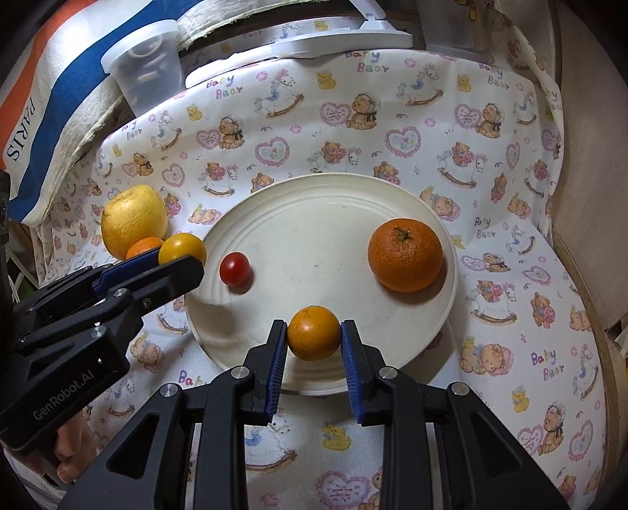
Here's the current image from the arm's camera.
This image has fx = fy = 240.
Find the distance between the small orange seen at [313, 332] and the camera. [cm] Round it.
I'd say 11 cm.
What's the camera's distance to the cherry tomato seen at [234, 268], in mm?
171 mm from the camera.
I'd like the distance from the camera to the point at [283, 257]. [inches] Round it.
It's about 8 in away.
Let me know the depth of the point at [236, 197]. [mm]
The depth is 260 mm.
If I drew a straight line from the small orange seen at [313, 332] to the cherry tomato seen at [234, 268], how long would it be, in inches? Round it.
Roughly 4 in.
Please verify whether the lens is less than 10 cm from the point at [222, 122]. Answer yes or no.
no
